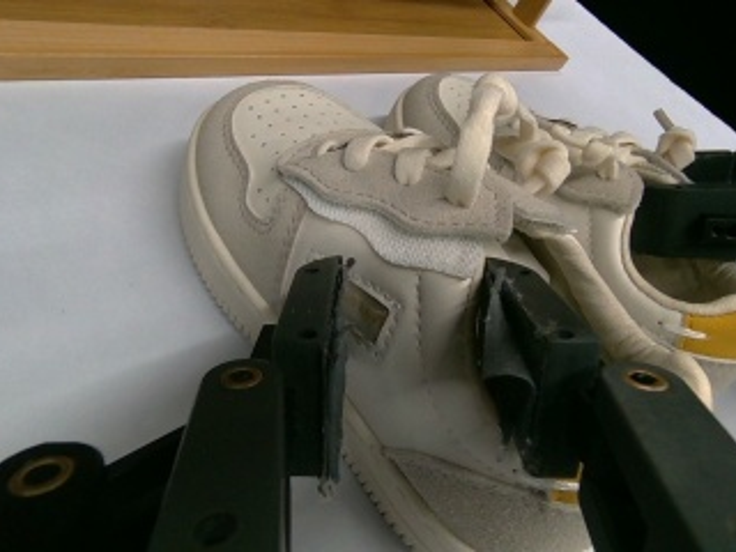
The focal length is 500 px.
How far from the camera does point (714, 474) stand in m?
0.053

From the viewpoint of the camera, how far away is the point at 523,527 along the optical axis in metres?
0.090

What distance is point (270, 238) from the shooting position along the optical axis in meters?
0.120

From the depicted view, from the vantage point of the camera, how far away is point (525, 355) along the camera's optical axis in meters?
0.080

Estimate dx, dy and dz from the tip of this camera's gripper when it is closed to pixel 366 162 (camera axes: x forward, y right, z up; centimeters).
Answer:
(0.0, -1.0, 3.3)

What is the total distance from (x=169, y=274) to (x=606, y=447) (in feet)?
0.405

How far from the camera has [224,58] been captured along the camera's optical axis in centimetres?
20.9

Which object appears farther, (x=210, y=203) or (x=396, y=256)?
(x=210, y=203)

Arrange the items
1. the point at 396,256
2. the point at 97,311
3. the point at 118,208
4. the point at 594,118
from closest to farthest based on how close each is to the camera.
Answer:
the point at 396,256 → the point at 97,311 → the point at 118,208 → the point at 594,118

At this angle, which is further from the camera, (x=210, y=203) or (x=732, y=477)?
(x=210, y=203)

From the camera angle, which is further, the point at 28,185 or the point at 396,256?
the point at 28,185

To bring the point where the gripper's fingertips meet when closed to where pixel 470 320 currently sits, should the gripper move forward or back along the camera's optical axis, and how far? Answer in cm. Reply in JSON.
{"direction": "back", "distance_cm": 2.0}

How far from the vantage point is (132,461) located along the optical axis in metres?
0.066

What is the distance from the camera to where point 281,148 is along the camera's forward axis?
0.140 meters

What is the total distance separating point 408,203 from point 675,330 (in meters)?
0.086

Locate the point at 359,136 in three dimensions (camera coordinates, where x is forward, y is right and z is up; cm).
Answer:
(12.2, -0.2, 3.4)

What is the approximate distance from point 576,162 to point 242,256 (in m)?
0.106

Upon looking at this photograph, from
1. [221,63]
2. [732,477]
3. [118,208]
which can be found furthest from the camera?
[221,63]

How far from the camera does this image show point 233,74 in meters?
0.217

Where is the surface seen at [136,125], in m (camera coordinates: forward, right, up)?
(0.177, -0.082, 0.053)

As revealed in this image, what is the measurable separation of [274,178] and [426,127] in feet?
0.258

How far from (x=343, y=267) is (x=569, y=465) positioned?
53mm

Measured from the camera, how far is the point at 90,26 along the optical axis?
18.4cm

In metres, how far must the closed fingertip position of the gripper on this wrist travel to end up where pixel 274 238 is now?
0.036

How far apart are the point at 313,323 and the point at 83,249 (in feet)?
0.320

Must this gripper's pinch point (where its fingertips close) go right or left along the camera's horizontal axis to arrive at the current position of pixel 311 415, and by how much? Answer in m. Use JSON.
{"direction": "left", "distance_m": 0.019}

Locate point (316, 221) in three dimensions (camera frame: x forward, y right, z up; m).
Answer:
(0.109, -0.011, 0.012)
